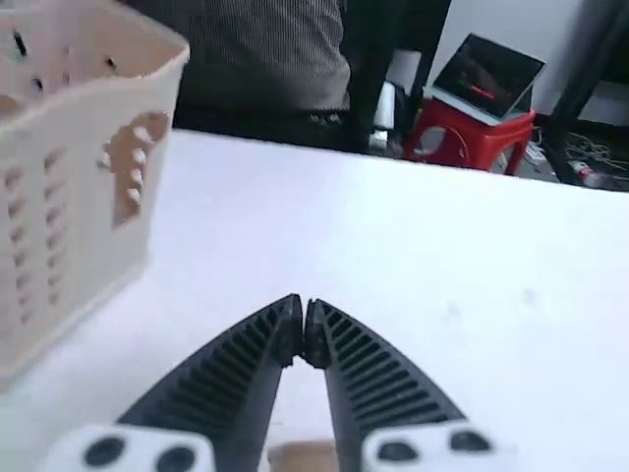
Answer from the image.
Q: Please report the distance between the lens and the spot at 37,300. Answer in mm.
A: 221 mm
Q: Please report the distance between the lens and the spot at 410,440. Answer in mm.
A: 76 mm
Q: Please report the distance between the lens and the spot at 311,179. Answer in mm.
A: 408 mm
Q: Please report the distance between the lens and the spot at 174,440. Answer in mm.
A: 74 mm
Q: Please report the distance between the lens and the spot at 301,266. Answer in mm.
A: 324 mm
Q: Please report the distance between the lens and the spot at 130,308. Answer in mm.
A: 277 mm
